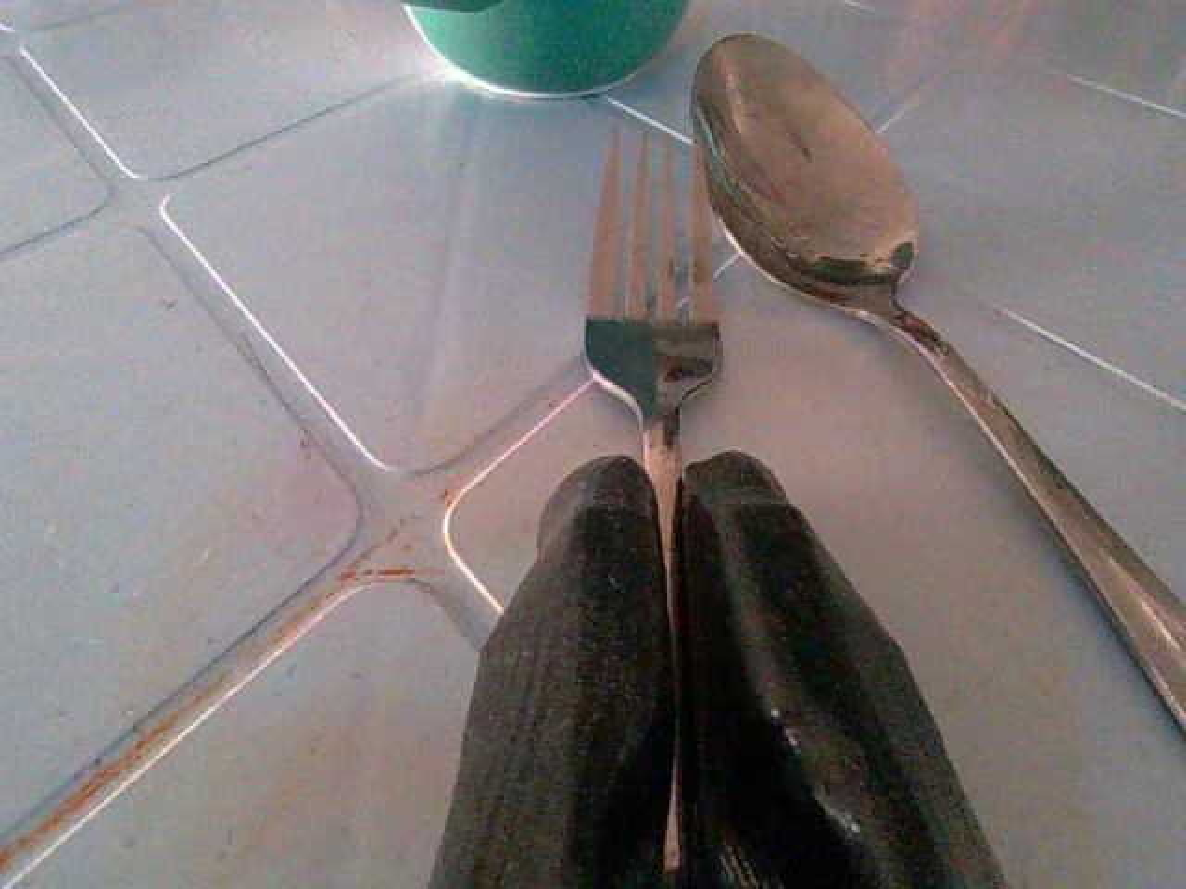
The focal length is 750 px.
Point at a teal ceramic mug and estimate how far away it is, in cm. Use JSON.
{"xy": [529, 47], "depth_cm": 17.0}
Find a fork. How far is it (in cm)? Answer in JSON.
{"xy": [653, 350], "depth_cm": 12.6}
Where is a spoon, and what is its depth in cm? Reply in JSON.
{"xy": [808, 195], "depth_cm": 13.6}
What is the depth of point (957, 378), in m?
0.124
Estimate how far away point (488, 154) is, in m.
0.165
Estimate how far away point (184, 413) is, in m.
0.115
